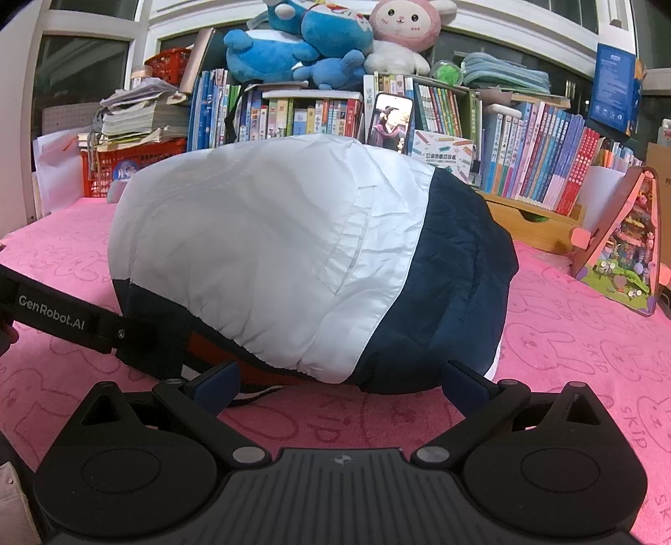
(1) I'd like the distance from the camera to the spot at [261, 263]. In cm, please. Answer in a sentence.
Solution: The photo places the spot at [261, 263] at a depth of 17.1 cm.
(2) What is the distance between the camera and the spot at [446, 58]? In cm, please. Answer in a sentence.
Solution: By my estimate, the spot at [446, 58] is 55.5 cm from the camera.
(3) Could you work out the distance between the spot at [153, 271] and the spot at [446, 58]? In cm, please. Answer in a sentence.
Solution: The 3D distance between the spot at [153, 271] and the spot at [446, 58] comes to 74.3 cm.
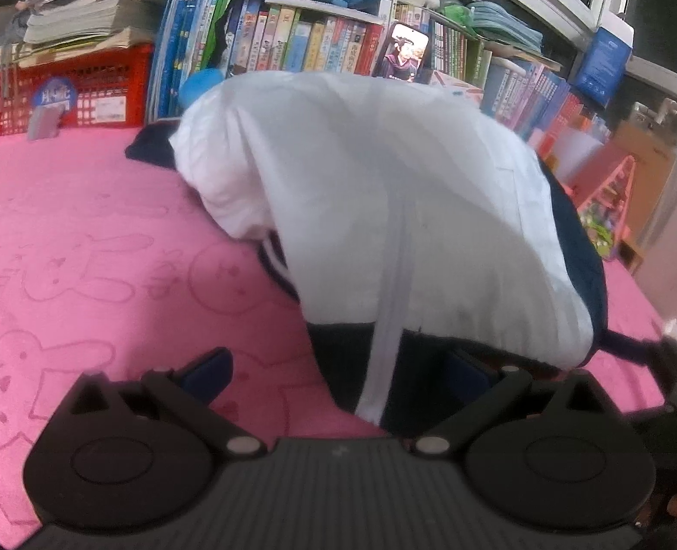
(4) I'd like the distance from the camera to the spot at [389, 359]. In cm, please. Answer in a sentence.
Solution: The photo places the spot at [389, 359] at a depth of 14.1 cm.
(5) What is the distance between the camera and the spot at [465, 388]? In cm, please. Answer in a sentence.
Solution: By my estimate, the spot at [465, 388] is 11.1 cm from the camera.
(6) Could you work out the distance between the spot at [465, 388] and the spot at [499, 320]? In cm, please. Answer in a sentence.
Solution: The 3D distance between the spot at [465, 388] and the spot at [499, 320] comes to 4.8 cm.
